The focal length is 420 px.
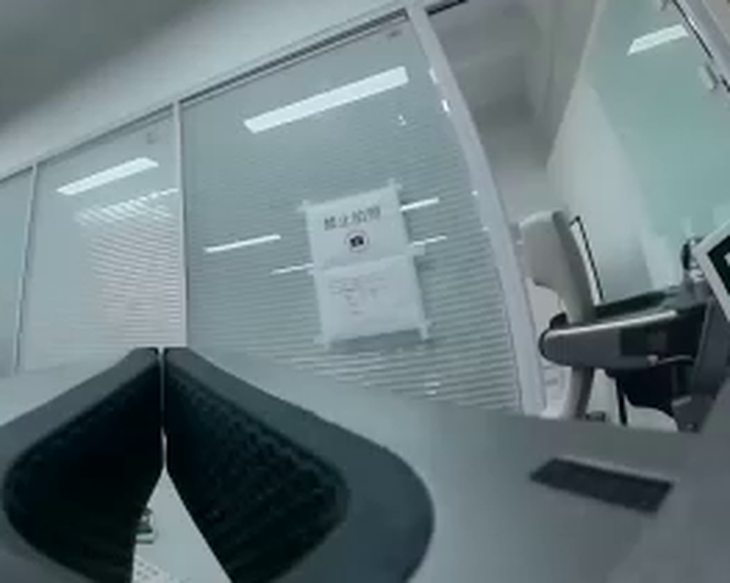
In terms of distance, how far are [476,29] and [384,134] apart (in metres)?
0.533

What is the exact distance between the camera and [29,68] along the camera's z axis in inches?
76.93

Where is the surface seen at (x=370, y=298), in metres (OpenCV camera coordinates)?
(0.017, 0.022, 1.401)

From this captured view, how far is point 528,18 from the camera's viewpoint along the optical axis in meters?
1.386

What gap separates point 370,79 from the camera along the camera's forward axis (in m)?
1.452

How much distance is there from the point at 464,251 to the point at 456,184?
0.675 ft

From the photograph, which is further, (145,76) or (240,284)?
(145,76)

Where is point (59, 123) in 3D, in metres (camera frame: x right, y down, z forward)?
(-1.681, -0.890, 1.804)

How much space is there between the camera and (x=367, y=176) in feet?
4.709

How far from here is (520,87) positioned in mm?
1388

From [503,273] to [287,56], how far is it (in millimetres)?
1109

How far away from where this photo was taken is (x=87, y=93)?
1.772 meters

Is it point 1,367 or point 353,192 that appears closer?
point 353,192

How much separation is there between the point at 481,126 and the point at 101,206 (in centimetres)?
164.2

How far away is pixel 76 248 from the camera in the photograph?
169.6 centimetres

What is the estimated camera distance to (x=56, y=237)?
1.739 metres

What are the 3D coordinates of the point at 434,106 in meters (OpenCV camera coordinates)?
(0.264, -0.591, 1.402)

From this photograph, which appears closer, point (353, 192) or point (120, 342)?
point (353, 192)

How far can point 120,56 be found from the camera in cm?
174.0

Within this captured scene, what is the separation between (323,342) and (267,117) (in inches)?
33.87

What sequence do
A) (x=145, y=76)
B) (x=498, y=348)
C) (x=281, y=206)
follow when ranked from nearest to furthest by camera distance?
(x=498, y=348)
(x=281, y=206)
(x=145, y=76)

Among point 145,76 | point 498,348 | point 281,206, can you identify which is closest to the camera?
point 498,348

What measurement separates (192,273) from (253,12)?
1.206 metres
